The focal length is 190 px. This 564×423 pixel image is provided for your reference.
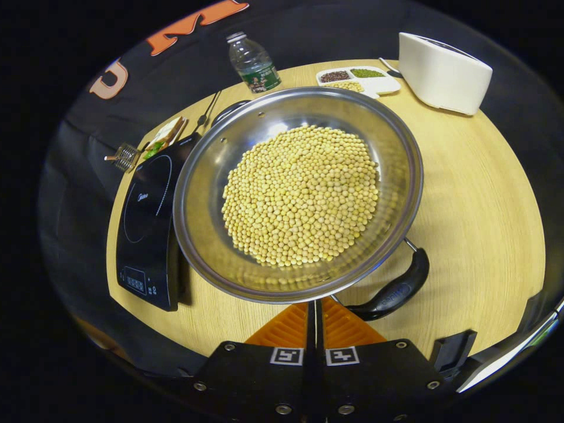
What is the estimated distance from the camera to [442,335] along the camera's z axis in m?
0.10

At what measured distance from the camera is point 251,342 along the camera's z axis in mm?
76

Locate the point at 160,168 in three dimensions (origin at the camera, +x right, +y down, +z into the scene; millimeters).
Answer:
(-250, -98, 314)

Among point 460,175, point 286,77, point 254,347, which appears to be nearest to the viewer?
point 254,347

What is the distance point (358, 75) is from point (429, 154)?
0.26m

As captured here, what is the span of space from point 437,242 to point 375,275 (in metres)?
0.08

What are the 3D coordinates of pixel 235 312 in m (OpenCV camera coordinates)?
(-0.067, 0.148, 0.210)

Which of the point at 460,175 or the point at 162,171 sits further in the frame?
the point at 162,171

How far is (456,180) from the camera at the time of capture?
0.489 feet

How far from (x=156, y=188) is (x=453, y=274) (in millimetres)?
454

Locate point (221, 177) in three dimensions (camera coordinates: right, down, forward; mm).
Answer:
(-77, -47, 224)

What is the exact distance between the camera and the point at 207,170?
216 mm

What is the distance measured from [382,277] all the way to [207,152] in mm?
254

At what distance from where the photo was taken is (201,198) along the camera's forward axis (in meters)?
0.21

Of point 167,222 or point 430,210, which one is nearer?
point 430,210

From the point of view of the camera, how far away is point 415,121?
0.20 m

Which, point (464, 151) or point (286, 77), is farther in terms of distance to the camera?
point (286, 77)

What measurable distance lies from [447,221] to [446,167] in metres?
0.08

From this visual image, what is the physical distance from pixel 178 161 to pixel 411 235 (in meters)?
0.37

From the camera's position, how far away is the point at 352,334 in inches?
3.03

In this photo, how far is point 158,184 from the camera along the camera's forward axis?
11.49 inches

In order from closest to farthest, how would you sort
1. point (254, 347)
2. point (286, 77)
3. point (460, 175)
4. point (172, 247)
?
point (254, 347) < point (460, 175) < point (172, 247) < point (286, 77)

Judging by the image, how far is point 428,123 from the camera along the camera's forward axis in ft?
0.62
